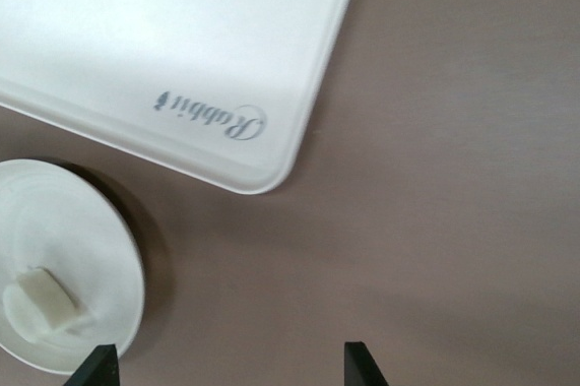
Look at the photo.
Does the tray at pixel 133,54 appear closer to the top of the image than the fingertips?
Yes.
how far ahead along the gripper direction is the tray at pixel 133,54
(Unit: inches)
Approx. 6.2 inches.
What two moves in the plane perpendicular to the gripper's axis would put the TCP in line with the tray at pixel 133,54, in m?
To line the gripper up with the tray at pixel 133,54 in its own frame, it should move 0.083 meters to the left and 0.161 meters up.
